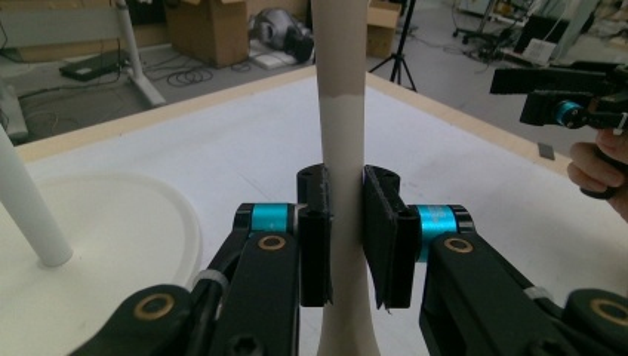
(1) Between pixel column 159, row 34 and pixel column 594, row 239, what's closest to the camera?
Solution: The nearer to the camera, of pixel column 159, row 34 and pixel column 594, row 239, is pixel column 594, row 239.
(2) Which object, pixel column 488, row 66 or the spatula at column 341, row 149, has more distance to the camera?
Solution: Depth comparison of pixel column 488, row 66 and the spatula at column 341, row 149: the farther is pixel column 488, row 66.
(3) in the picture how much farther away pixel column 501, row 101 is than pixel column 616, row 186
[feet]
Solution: With pixel column 616, row 186 set to zero depth, pixel column 501, row 101 sits at 6.3 feet.
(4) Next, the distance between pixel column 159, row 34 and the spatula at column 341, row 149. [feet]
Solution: The segment joining pixel column 159, row 34 and the spatula at column 341, row 149 has a length of 8.7 feet.
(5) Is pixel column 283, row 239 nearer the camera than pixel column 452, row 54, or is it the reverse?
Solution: Of pixel column 283, row 239 and pixel column 452, row 54, the camera is closer to pixel column 283, row 239.
